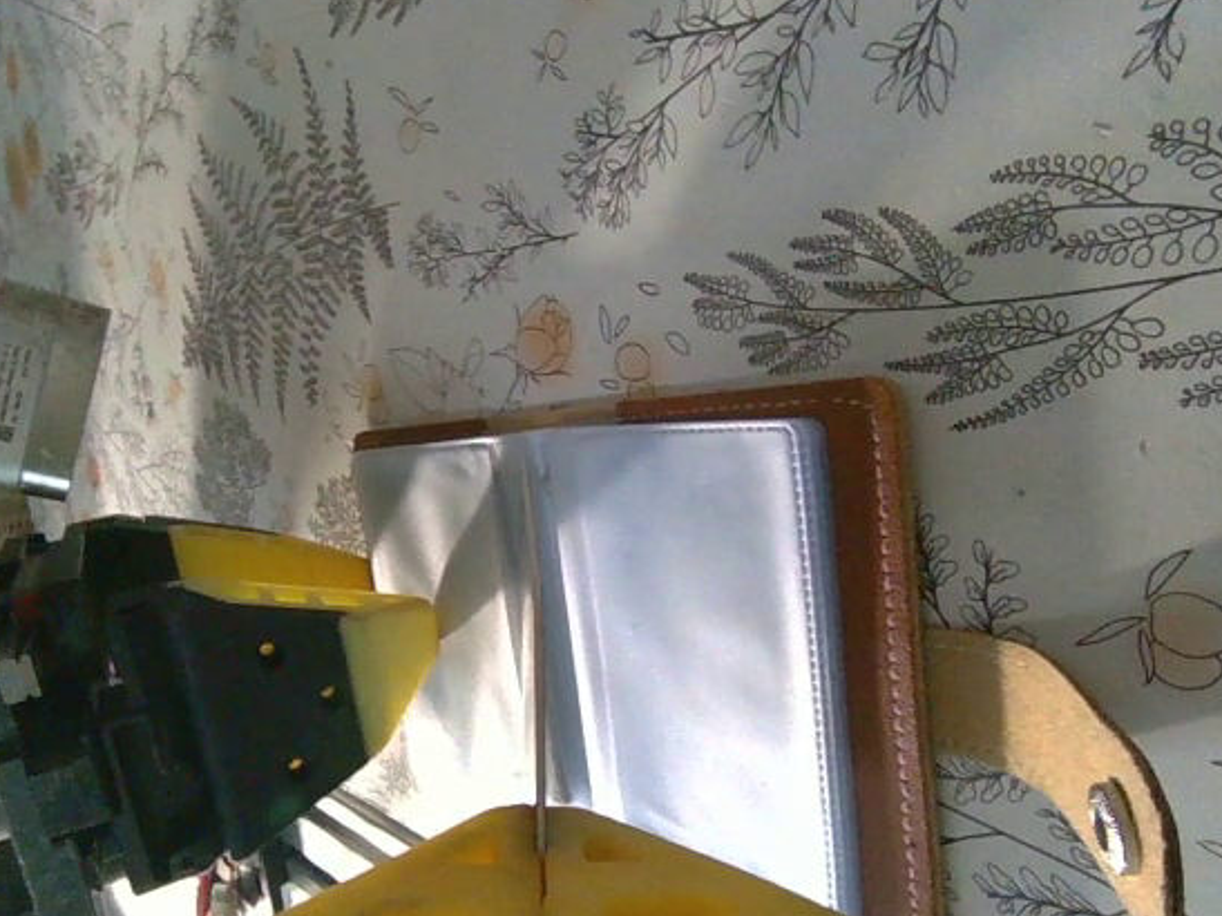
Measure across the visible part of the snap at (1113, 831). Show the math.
Actual size ≈ 1.4 cm
Edges: (1099, 783), (1127, 875)
Size in the image = √((1127 - 1099)² + (875 - 783)²) = 96 px
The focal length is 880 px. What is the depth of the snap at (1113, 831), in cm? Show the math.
Depth = focal length · actual size / size in the image = 880 · 1.4 / 96 = 12.8 cm
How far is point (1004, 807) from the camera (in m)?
0.137
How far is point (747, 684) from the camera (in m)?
0.158
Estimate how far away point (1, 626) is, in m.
0.186
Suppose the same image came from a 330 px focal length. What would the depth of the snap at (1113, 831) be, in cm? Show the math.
Depth = focal length · actual size / size in the image = 330 · 1.4 / 96 = 4.8 cm
